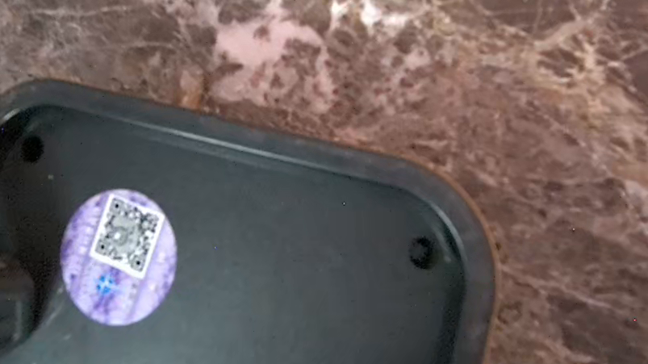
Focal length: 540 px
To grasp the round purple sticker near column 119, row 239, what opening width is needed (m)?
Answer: 0.022 meters.
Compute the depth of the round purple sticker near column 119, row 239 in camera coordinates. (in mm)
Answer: 100 millimeters.
